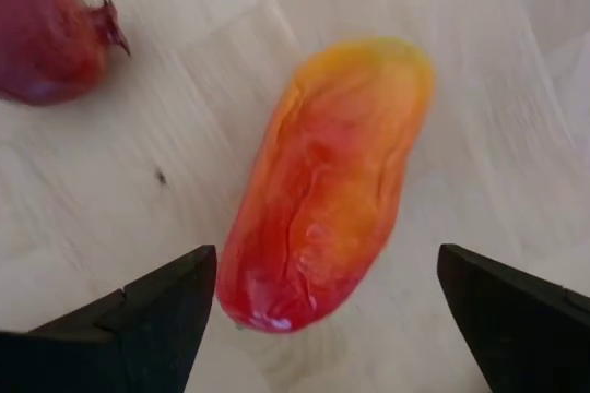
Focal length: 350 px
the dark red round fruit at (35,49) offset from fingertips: 9.5 centimeters to the left; 6.1 centimeters up; 2.8 centimeters forward
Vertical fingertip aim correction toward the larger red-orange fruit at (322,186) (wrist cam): up
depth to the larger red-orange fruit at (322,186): 12.5 centimeters
